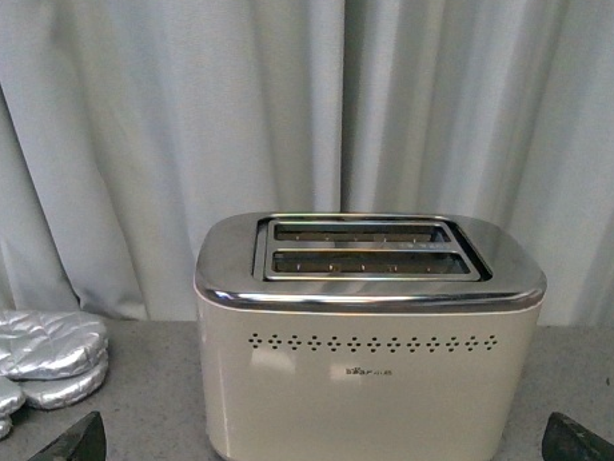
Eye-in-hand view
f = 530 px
remaining end effector advance to the toaster ... 219 millimeters
the toaster horizontal side vs hand ... Right
